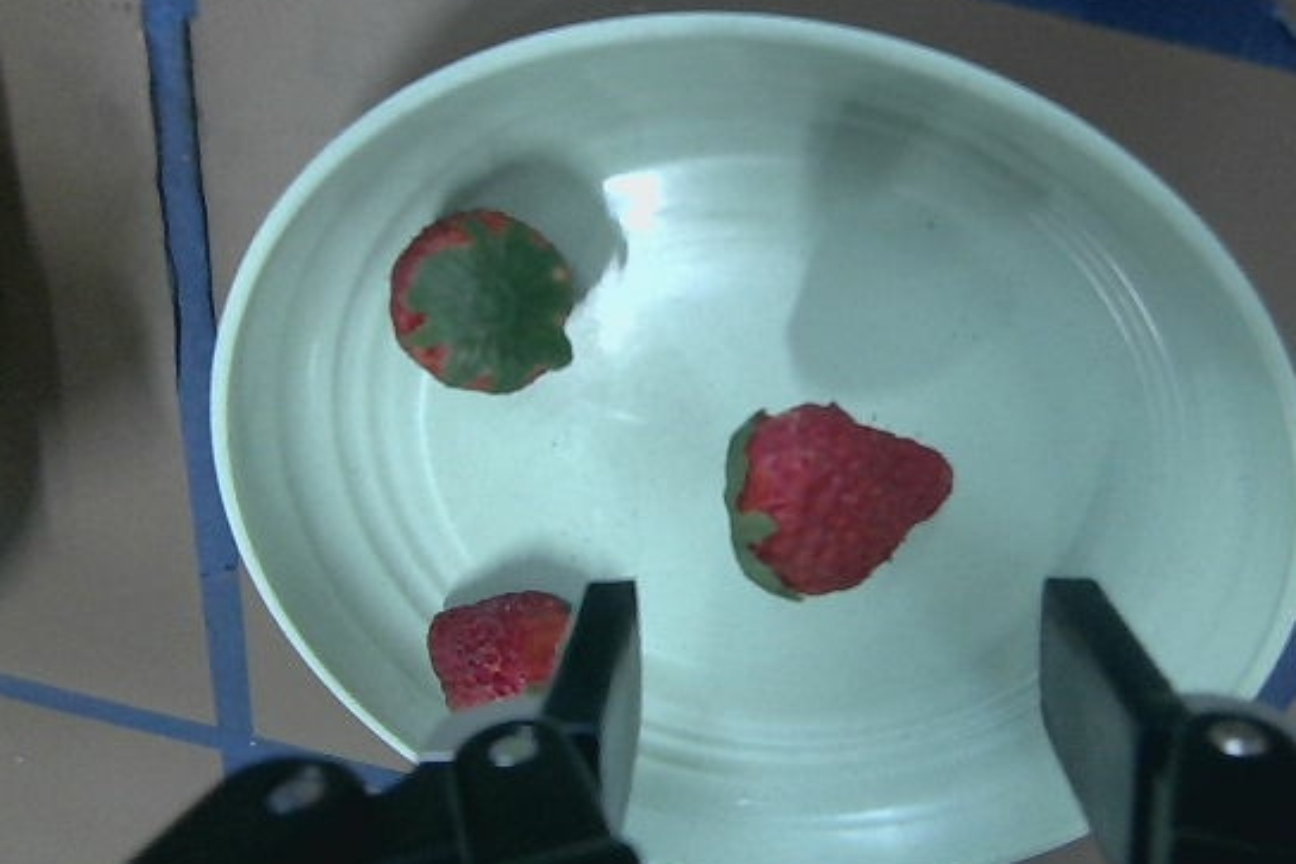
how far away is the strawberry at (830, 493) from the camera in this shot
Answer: 197 mm
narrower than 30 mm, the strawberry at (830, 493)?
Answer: no
